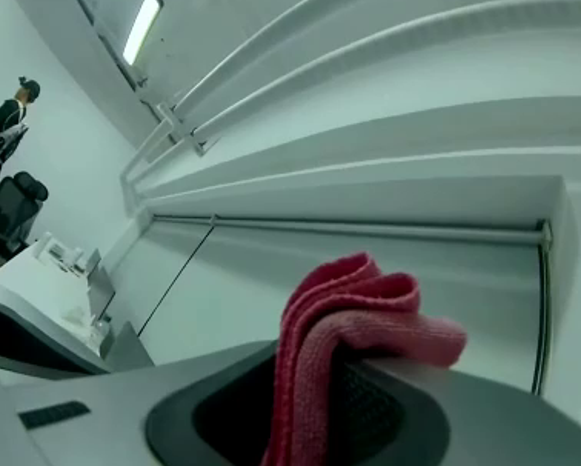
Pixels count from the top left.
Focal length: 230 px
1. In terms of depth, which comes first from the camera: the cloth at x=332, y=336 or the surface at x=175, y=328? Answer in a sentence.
Comparing the cloth at x=332, y=336 with the surface at x=175, y=328, the nearer to the camera is the cloth at x=332, y=336.
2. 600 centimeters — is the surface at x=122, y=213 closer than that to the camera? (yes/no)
Yes.
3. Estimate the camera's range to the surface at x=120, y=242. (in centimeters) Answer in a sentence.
Looking through the camera, the surface at x=120, y=242 is about 235.2 centimeters away.
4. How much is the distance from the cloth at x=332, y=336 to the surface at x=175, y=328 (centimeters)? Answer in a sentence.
The distance separating the cloth at x=332, y=336 and the surface at x=175, y=328 is roughly 123.2 centimeters.
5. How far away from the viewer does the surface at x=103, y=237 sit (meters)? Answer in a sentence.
Looking through the camera, the surface at x=103, y=237 is about 2.481 meters away.
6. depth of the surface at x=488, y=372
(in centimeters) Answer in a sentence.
The surface at x=488, y=372 appears at a camera distance of 37.8 centimeters.
